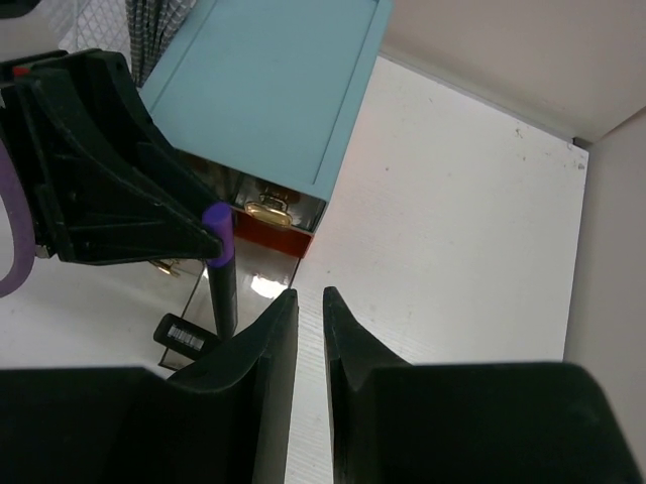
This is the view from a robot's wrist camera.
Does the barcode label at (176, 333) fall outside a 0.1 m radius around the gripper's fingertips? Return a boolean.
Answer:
True
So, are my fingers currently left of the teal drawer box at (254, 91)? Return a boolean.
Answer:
False
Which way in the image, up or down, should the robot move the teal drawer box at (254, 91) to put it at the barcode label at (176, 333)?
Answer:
Down.
